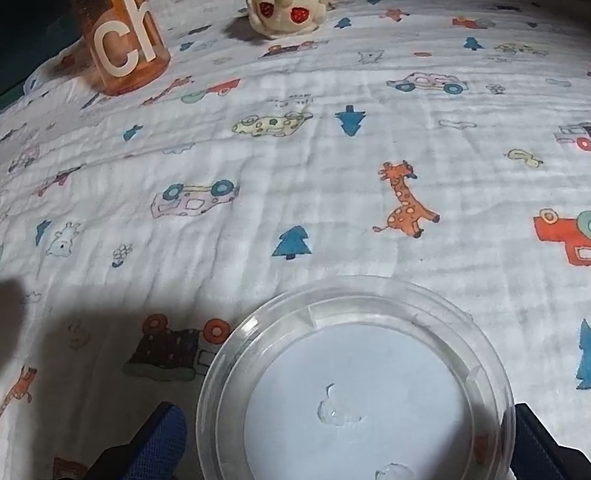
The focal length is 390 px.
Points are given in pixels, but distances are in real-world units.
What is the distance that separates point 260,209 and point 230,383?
88 mm

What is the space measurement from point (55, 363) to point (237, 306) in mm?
98

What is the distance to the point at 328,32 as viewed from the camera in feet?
1.105

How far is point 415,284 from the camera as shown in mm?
143

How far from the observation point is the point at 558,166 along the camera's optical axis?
17.1 cm

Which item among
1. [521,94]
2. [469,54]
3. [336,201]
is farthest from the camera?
[469,54]

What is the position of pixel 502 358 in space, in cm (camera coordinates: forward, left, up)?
(11.6, -7.1, -3.9)

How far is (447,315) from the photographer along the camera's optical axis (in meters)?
0.127

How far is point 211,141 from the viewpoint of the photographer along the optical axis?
239mm

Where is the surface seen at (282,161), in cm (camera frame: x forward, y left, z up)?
(20.9, 0.7, 4.2)

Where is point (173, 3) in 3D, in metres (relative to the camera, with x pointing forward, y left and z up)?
(0.466, 0.181, 0.341)

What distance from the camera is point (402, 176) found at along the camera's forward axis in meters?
0.184

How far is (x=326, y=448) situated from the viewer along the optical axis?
0.109 meters

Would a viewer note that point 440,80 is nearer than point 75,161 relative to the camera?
Yes

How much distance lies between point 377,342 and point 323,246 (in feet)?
0.169

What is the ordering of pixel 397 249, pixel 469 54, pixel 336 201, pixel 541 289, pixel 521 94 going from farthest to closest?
pixel 469 54
pixel 521 94
pixel 336 201
pixel 397 249
pixel 541 289

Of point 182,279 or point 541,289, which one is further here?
point 182,279

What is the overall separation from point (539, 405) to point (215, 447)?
0.109 m

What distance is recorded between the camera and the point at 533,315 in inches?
4.86

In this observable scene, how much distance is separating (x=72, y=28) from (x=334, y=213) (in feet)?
2.038

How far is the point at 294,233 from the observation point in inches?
6.82

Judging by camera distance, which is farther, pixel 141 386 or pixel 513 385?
pixel 141 386

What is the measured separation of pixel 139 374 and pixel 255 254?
71 mm
